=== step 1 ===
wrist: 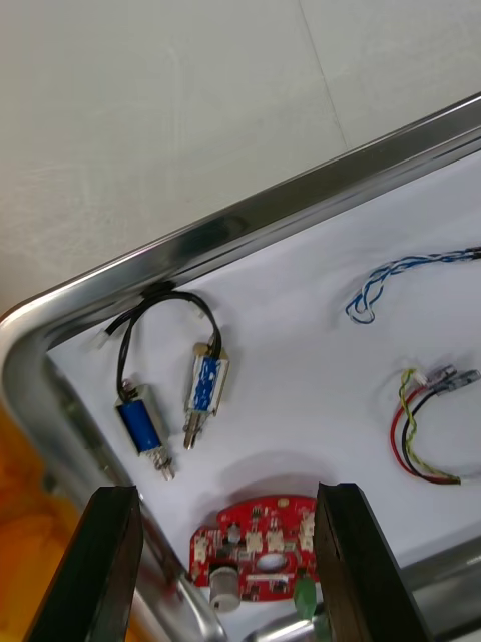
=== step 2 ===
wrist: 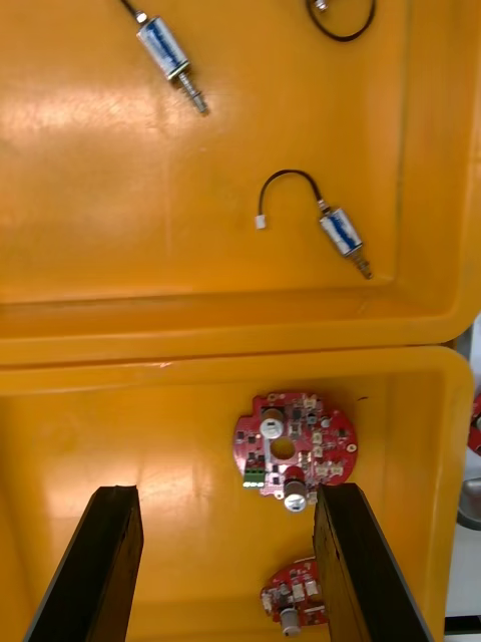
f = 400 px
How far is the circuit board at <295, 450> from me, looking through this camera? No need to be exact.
The camera is separated from the circuit board at <295, 450> by 29 centimeters.
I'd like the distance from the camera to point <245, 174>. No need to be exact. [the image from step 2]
The z-distance from the camera to point <245, 174> is 25 centimeters.
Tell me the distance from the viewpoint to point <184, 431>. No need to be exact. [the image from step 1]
The depth of point <184, 431> is 20 centimeters.
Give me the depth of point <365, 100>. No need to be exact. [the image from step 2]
The image puts point <365, 100> at a depth of 24 centimeters.
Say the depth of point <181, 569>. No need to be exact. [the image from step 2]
Measured from the camera, point <181, 569> is 33 centimeters away.
